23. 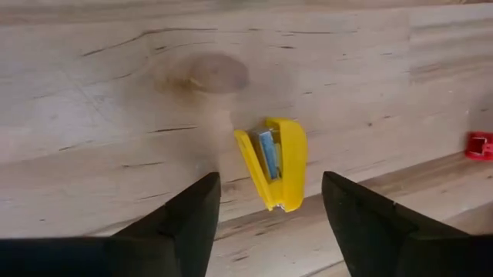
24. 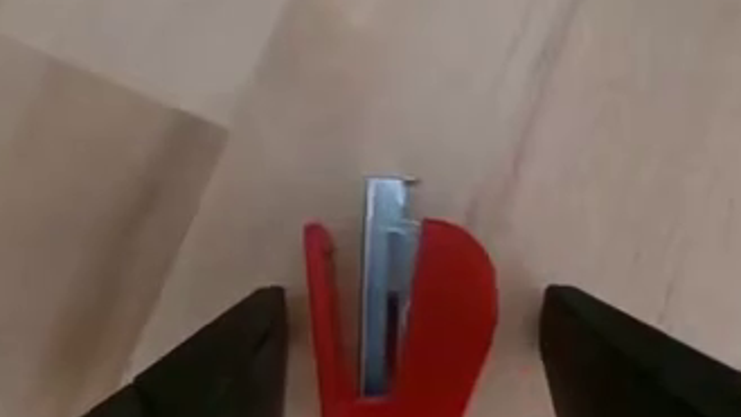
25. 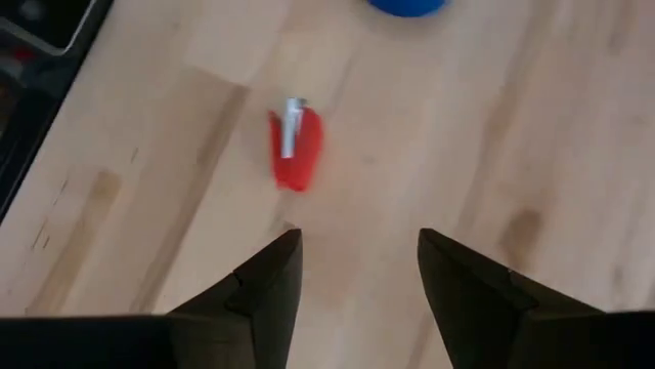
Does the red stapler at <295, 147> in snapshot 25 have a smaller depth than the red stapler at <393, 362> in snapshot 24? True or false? False.
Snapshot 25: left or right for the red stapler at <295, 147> left
